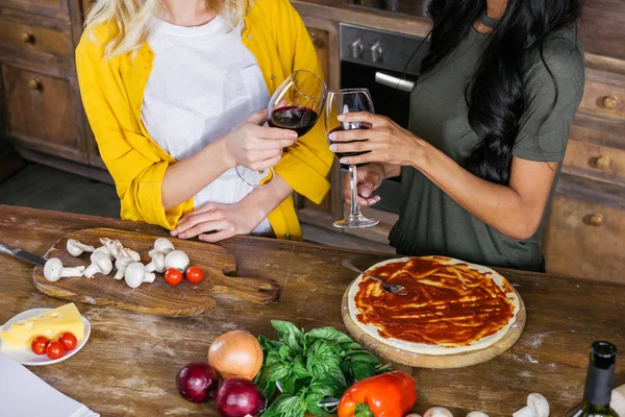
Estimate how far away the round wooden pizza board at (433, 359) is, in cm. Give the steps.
Endpoints: (342, 320), (523, 331)
True span ≈ 33.9 cm
Span in pixels = √((523 - 342)² + (331 - 320)²) = 181 px
Focal length ≈ 800 px
Distance from the camera = focal length × true span / span in pixels = 800 × 33.9 / 181 = 149.8 cm
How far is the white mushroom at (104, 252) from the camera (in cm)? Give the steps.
Endpoints: (92, 252), (114, 259)
True span ≈ 5.0 cm
Span in pixels = √((114 - 92)² + (259 - 252)²) = 23 px
Distance from the camera = focal length × true span / span in pixels = 800 × 5.0 / 23 = 173.9 cm
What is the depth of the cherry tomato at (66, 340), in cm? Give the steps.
Endpoints: (62, 332), (74, 349)
True span ≈ 3.9 cm
Span in pixels = √((74 - 62)² + (349 - 332)²) = 21 px
Distance from the camera = focal length × true span / span in pixels = 800 × 3.9 / 21 = 148.6 cm
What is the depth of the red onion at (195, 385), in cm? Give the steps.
Endpoints: (176, 382), (218, 382)
True span ≈ 7.4 cm
Span in pixels = 218 - 176 = 42 px
Distance from the camera = focal length × true span / span in pixels = 800 × 7.4 / 42 = 141.0 cm
